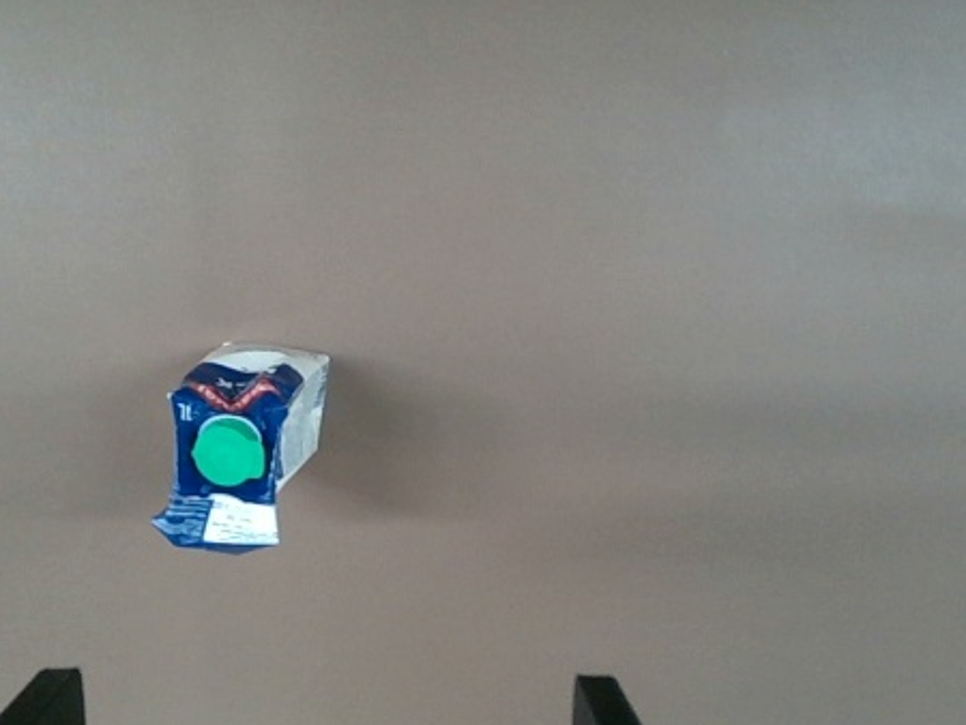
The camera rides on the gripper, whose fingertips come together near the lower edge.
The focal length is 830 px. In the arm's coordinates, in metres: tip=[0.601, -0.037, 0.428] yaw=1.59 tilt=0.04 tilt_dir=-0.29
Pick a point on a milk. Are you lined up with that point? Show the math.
Milk: pixel (237, 451)
Going straight down, the gripper lands at: (378, 384)
Error right in the image ~ -0.063 m
Error up in the image ~ -0.004 m
Image right, in the arm's axes = (cos(yaw), sin(yaw)) = (cos(1.59), sin(1.59)) = (-0.019, 1.000)
Image up, in the arm's axes = (-sin(yaw), cos(yaw)) = (-1.000, -0.019)
Move = error right * image right + error up * image up = -0.063 * (-0.019, 1.000) + (-0.004) * (-1.000, -0.019) = (0.005, -0.063) m
Goal = tip + move = (0.601, -0.037) + (0.005, -0.063) = (0.606, -0.100) m
Length of the move = sqrt(0.005**2 + (-0.063)**2) = 0.063 m
Lined up (within 0.02 m)? 0.063 >= 0.02, so no
